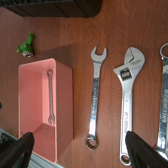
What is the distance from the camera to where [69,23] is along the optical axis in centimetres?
30.3

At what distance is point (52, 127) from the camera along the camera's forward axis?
13.14 inches

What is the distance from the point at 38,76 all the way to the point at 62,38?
0.493 ft

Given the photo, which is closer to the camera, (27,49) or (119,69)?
(119,69)

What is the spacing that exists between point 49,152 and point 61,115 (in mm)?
103

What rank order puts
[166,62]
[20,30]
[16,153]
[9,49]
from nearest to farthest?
1. [16,153]
2. [166,62]
3. [20,30]
4. [9,49]

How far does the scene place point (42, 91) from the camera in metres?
0.36

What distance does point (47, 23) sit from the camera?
35.0cm

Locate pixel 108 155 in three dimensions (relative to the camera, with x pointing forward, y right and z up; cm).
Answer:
(24.7, 6.1, -16.9)

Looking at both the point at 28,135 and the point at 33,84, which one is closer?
the point at 28,135

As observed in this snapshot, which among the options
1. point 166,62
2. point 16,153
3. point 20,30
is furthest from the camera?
point 20,30

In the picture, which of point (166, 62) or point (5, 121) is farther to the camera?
point (5, 121)

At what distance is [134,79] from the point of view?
0.21 m

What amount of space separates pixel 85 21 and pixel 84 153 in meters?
0.35

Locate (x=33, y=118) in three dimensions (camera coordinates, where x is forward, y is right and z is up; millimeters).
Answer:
(325, -171, -110)

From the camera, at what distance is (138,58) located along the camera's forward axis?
0.661 feet

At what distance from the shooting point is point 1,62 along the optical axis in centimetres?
52.4

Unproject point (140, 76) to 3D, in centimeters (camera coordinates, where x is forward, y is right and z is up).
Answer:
(21.3, 12.1, 1.5)

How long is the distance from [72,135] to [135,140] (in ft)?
0.79

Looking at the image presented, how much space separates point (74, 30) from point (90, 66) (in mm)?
119

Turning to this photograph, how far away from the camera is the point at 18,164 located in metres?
0.08

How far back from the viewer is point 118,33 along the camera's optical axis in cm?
23.4

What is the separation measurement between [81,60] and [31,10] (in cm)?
23.8
